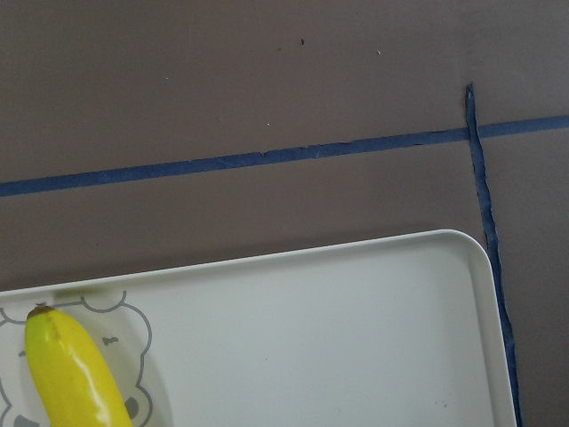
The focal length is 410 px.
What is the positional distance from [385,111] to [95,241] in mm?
237

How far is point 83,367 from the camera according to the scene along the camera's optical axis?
0.260 meters

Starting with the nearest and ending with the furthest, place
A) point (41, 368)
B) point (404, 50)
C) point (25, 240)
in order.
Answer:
1. point (41, 368)
2. point (25, 240)
3. point (404, 50)

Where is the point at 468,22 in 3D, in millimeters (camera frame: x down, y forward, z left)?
(-155, 331, -148)

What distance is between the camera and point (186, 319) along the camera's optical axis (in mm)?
297

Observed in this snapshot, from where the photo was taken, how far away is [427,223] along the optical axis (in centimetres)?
31.8

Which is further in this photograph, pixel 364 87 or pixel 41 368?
pixel 364 87

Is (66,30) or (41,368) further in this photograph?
(66,30)

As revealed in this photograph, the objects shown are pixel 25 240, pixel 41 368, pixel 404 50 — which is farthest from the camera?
pixel 404 50

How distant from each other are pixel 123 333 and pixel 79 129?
0.494 feet

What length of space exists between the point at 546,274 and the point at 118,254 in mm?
326

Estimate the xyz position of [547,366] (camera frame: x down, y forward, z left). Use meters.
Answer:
(0.117, 0.318, -0.203)

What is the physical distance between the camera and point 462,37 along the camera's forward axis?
0.330 m

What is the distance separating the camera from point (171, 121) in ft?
1.008

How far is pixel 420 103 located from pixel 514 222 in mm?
119

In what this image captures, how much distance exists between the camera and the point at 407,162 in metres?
0.320

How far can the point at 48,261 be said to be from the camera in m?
0.294

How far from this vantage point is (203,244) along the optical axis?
0.303 m

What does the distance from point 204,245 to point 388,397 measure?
0.175 m

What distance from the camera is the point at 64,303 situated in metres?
0.291

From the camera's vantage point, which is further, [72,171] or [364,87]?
[364,87]

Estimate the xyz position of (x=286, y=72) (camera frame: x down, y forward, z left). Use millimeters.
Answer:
(-110, 316, -1)

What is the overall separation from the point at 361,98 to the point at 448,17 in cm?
9.9
